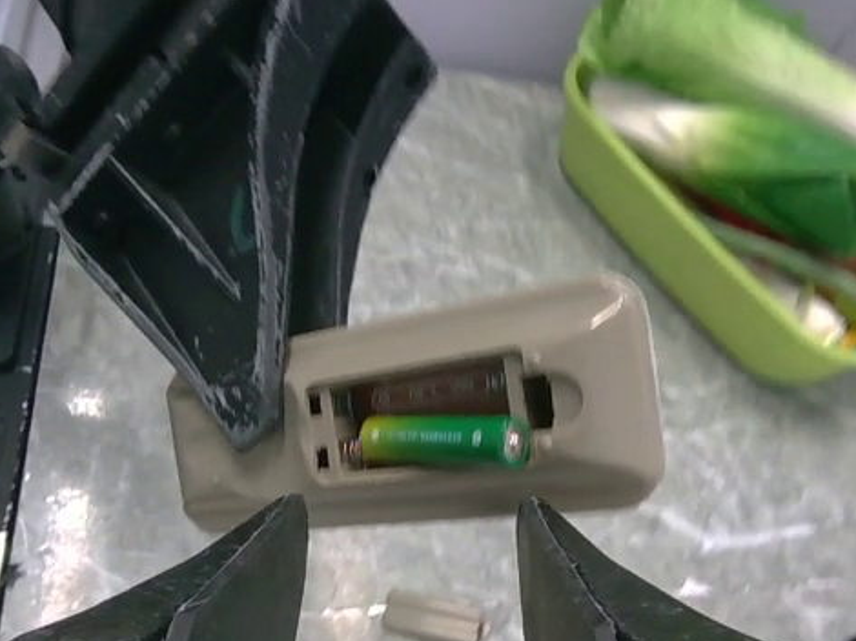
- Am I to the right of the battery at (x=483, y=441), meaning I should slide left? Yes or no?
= no
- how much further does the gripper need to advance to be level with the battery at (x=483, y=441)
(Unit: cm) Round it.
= 1
